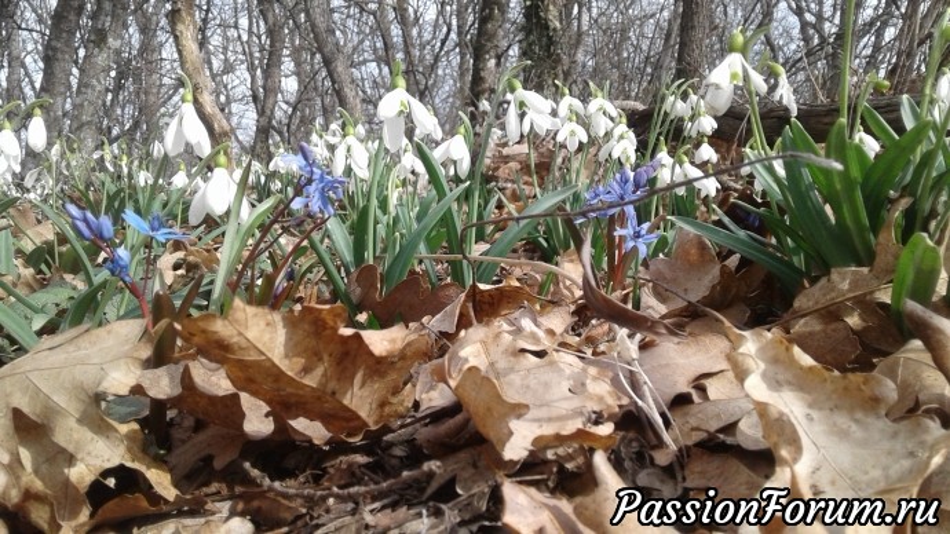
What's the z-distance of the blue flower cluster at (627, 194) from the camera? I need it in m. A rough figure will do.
0.50 m
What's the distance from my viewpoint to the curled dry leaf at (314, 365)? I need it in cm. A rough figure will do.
36 cm
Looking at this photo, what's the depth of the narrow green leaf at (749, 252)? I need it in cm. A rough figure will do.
49 cm
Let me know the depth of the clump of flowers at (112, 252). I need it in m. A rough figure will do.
0.40 m
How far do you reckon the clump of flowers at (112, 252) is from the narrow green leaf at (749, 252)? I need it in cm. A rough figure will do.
30 cm
